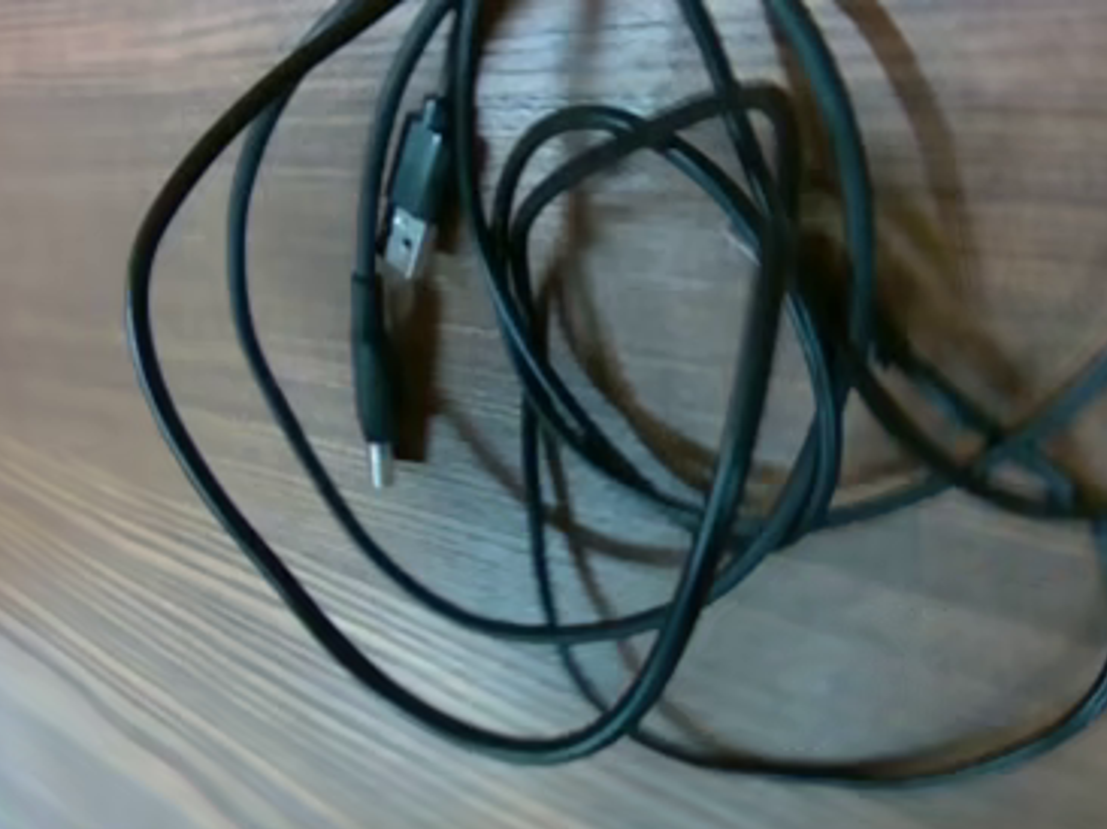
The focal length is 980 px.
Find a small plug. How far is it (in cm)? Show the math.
Pixel: (424, 152)
Endpoints: (405, 277), (433, 97)
Span in the image = sqrt((433 - 405)**2 + (277 - 97)**2) = 182 px
Physical span ~ 3.7 cm
Depth = focal length * physical span / span in the image = 980 * 3.7 / 182 = 19.9 cm
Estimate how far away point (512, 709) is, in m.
0.245
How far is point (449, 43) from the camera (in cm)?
18.3
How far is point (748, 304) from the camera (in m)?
0.163
